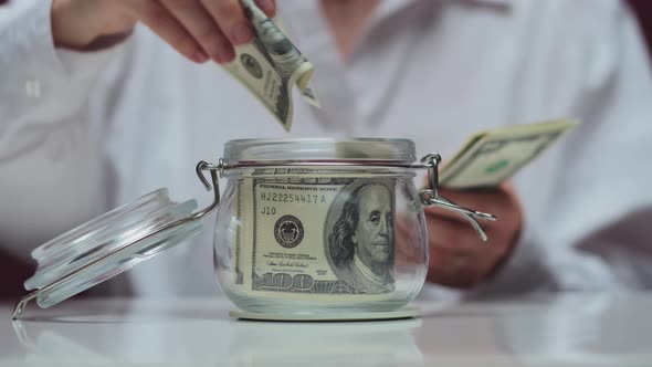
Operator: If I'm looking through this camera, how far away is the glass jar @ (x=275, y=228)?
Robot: 26.1 inches.
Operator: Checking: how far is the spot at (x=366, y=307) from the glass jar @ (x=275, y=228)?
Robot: 2.8 inches.
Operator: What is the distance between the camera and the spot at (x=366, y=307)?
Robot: 27.1 inches.
